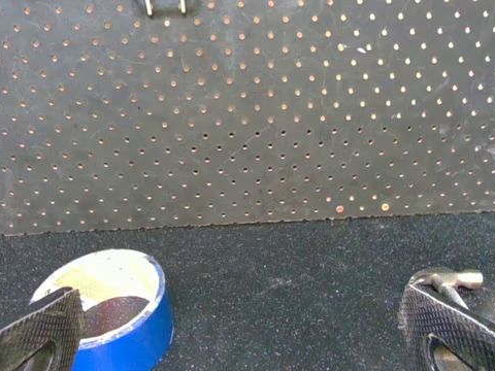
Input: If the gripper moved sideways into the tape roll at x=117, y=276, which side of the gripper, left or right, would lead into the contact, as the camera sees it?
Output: left
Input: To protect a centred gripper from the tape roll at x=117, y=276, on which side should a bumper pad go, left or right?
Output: left
